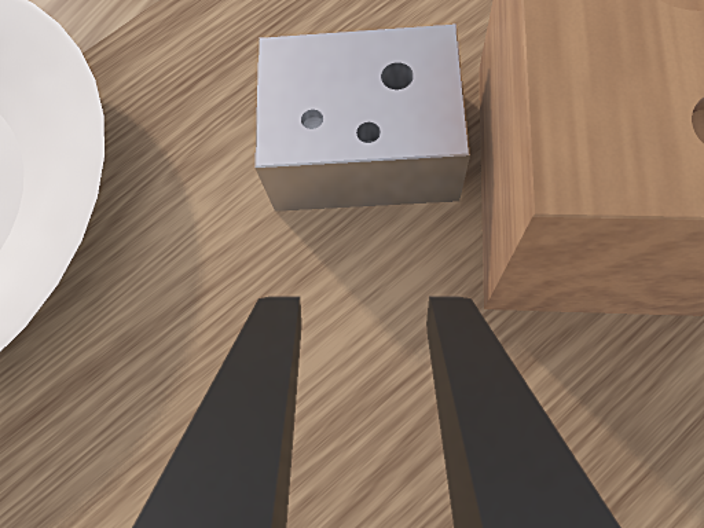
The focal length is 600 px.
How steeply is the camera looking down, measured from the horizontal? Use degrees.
70 degrees.

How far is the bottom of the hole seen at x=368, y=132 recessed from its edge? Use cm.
1.1 centimetres.

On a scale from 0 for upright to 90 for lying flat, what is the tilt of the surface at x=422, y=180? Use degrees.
0 degrees.

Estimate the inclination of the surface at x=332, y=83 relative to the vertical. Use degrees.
90 degrees.

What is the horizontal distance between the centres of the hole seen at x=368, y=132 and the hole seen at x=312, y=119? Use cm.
1.8 centimetres.

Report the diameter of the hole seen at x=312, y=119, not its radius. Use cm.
0.7 centimetres.

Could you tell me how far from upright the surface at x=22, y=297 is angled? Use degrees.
62 degrees.

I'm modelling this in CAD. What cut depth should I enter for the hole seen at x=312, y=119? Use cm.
0.4 centimetres.

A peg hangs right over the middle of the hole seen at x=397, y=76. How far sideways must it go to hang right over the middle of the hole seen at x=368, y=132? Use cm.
2.2 centimetres.

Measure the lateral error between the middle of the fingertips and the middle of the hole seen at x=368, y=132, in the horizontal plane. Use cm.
7.1 centimetres.

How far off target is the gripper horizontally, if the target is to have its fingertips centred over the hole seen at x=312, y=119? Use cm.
7.9 centimetres.

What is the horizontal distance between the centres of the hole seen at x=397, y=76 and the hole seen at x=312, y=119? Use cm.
3.0 centimetres.

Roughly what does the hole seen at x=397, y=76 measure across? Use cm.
1.0 centimetres.

